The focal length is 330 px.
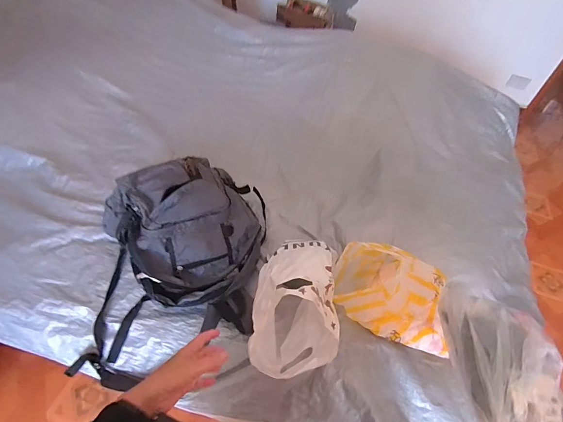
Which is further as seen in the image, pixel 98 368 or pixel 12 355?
pixel 12 355

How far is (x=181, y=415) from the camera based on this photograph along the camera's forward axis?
105.4 cm

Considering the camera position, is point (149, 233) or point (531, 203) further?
point (531, 203)

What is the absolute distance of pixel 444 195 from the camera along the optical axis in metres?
0.953

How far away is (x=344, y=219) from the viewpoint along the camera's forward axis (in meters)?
0.980

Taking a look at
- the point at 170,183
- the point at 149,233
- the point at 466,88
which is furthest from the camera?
the point at 466,88

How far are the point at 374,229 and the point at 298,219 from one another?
22.1cm

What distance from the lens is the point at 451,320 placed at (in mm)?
520

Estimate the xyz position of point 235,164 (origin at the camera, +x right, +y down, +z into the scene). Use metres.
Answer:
(-0.144, -0.148, 1.072)

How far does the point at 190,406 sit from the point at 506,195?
3.521ft

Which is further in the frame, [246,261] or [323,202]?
[323,202]

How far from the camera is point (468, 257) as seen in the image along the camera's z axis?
2.821ft

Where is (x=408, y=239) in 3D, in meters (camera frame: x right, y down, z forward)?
(0.349, 0.078, 0.886)

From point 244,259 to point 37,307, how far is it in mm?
478

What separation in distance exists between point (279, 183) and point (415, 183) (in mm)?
428

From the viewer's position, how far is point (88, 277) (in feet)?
2.714

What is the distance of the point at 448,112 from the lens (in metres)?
1.294

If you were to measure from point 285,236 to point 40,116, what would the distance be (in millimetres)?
844

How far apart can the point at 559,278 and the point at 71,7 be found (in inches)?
105.44

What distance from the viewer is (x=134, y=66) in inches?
50.62

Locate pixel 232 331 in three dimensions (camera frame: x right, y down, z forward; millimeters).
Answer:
(-111, 276, 768)

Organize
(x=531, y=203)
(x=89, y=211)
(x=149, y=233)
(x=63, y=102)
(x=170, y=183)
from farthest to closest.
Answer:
1. (x=531, y=203)
2. (x=63, y=102)
3. (x=89, y=211)
4. (x=170, y=183)
5. (x=149, y=233)

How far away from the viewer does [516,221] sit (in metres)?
0.992
